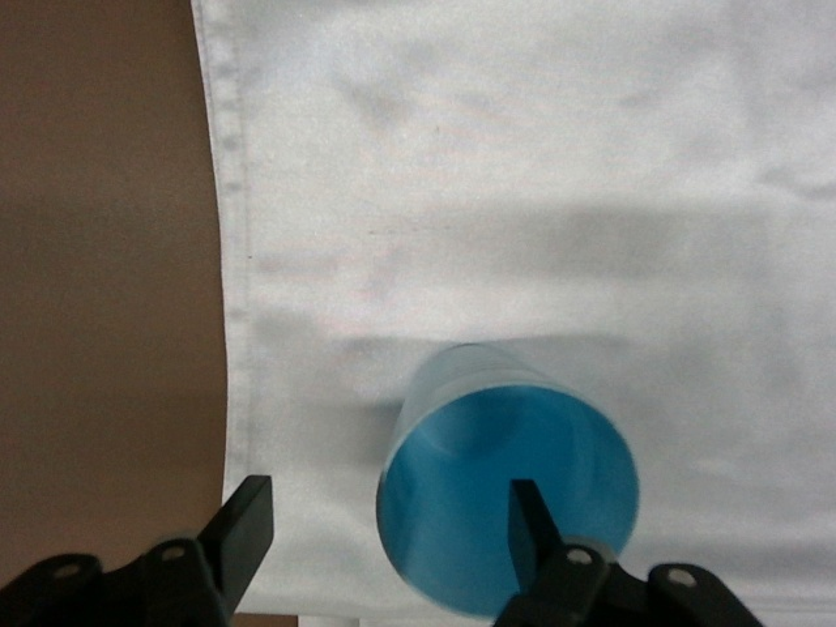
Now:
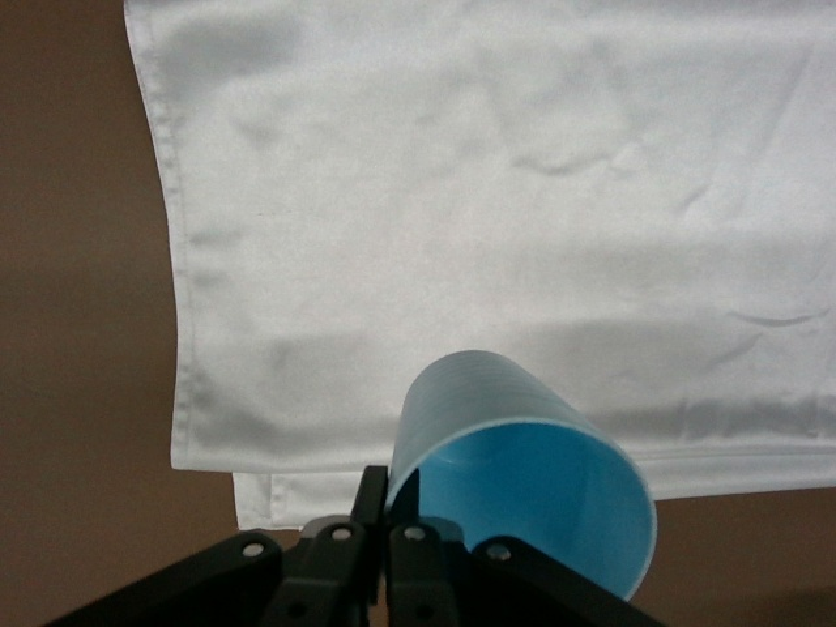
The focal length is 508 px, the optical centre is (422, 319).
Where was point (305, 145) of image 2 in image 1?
[448, 128]
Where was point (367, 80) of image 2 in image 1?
[557, 29]
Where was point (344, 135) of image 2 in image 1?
[511, 115]
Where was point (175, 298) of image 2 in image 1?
[227, 352]
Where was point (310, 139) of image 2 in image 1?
[458, 118]
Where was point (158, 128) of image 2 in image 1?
[217, 84]
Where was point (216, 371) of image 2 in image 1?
[285, 465]
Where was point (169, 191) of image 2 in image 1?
[226, 187]
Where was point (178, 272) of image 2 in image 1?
[233, 314]
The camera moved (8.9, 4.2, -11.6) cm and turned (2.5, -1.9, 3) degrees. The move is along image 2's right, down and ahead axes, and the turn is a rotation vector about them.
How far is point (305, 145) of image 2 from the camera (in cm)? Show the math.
Match in image 1: (448, 128)
Lens distortion: small
With the camera's turn undone = (448, 128) rotated by (-2.5, 1.9, -3) degrees = (455, 151)
Disparity in x = 455 - 305 = 150 px
Pixels from centre = 455 - 422 = 33 px
Depth = (focal length * move right - pixels from centre * move ahead) / disparity = (508 * 8.9 - 33 * (-11.6)) / 150 = (4521.2 - (-382.8)) / 150 = 4904 / 150 = 32.7 cm
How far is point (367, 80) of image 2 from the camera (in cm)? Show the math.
Match in image 1: (557, 29)
Lens distortion: small
With the camera's turn undone = (557, 29) rotated by (-2.5, 1.9, -3) degrees = (557, 48)
Disparity in x = 557 - 367 = 190 px
Pixels from centre = 557 - 422 = 135 px
Depth = (focal length * move right - pixels from centre * move ahead) / disparity = (508 * 8.9 - 135 * (-11.6)) / 190 = (4521.2 - (-1566)) / 190 = 6087.2 / 190 = 32.0 cm
